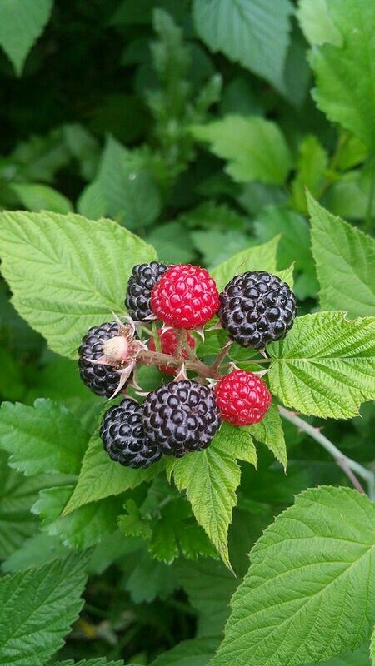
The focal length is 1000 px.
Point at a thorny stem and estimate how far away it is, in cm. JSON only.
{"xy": [176, 363], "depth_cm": 18.0}
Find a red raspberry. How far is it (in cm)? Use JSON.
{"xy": [185, 296], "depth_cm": 17.2}
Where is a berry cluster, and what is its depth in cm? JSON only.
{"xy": [177, 356], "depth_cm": 17.9}
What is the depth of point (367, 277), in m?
0.217
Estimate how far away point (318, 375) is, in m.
0.184
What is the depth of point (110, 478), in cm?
19.3
